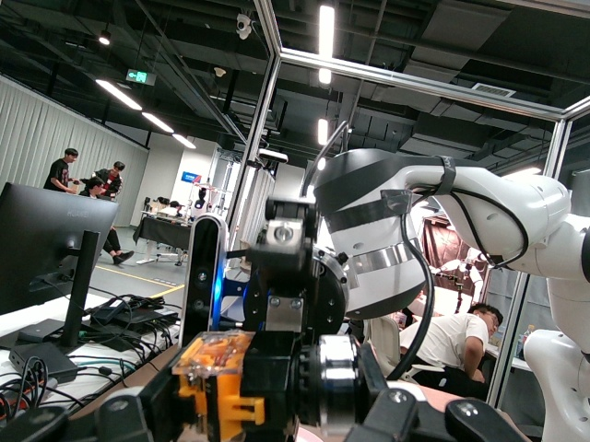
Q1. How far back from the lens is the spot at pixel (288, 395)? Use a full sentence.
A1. The spot at pixel (288, 395) appears at a camera distance of 12 centimetres.

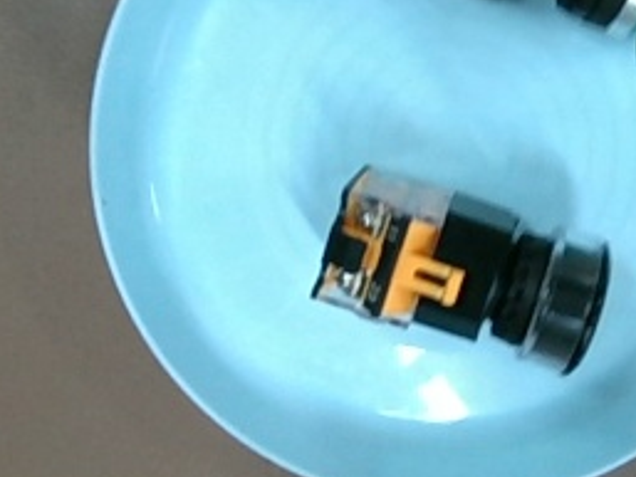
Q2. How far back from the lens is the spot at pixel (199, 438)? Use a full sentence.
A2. The spot at pixel (199, 438) appears at a camera distance of 27 centimetres.

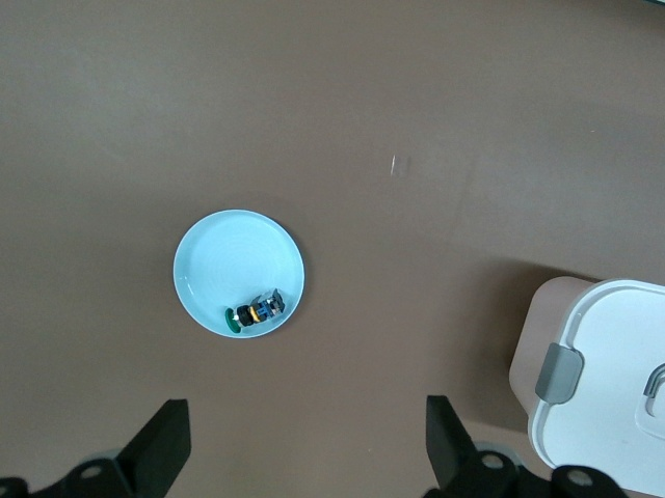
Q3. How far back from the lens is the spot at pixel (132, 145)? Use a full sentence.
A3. The spot at pixel (132, 145) appears at a camera distance of 56 centimetres.

